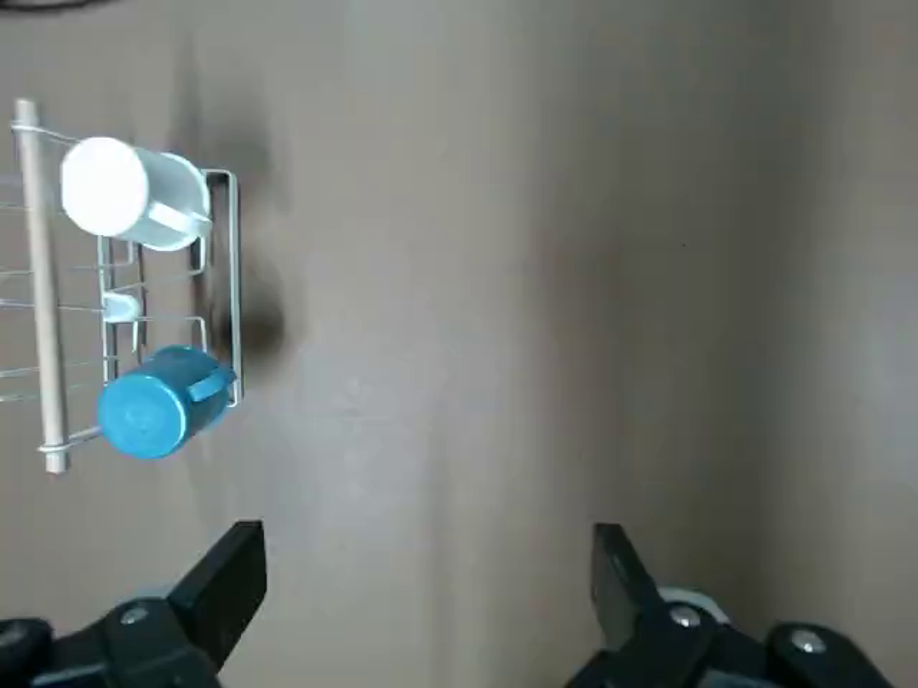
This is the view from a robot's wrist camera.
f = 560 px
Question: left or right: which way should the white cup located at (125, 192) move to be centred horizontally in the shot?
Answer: right

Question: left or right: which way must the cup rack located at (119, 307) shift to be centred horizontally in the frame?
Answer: right

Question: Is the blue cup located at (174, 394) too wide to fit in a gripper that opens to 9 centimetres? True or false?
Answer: false

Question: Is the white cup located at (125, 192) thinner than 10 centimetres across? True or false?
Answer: true

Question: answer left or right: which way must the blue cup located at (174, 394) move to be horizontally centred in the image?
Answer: right

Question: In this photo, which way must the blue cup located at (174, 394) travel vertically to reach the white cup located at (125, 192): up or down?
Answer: up

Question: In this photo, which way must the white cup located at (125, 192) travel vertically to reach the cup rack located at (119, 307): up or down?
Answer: down

